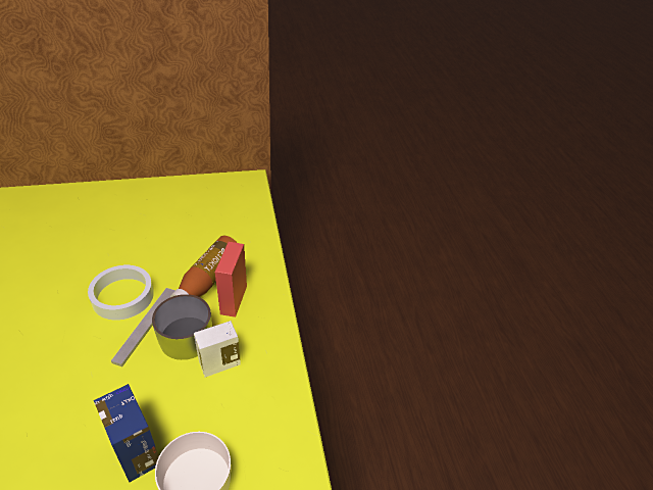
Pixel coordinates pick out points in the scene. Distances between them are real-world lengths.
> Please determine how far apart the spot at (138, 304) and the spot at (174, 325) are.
about 6.4cm
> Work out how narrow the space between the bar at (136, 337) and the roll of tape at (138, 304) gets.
about 0.9cm
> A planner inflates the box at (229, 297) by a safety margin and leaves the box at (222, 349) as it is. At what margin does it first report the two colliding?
about 5.9cm
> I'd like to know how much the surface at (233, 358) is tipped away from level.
about 90°
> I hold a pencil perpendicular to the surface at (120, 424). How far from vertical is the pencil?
about 0°
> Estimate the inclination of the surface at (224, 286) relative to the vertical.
about 0°
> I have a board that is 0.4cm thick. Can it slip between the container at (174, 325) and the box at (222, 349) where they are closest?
yes
